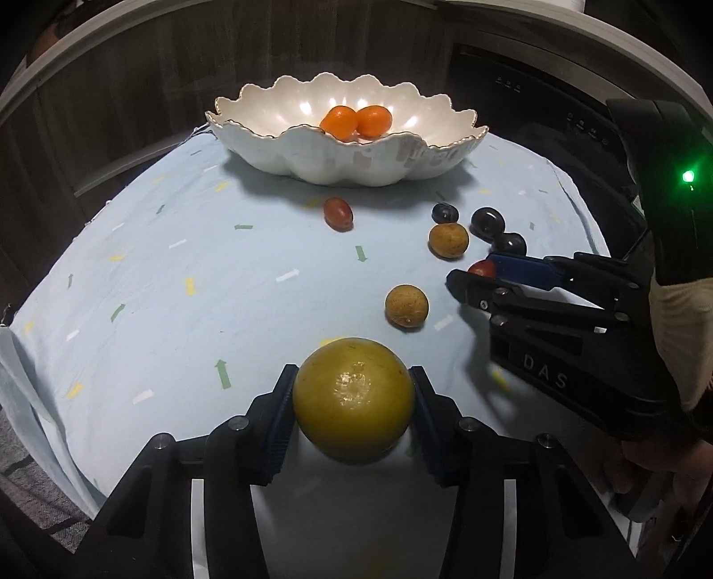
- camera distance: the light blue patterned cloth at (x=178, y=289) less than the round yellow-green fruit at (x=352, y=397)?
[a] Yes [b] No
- b
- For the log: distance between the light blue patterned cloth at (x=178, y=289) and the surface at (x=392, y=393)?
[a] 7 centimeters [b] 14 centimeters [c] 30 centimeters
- b
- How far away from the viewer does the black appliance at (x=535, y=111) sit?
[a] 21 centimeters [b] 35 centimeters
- b
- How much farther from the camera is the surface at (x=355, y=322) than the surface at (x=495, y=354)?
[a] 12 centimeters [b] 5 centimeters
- b
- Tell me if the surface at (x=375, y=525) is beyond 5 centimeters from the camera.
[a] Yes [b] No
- a
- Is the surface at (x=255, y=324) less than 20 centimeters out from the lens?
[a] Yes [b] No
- a
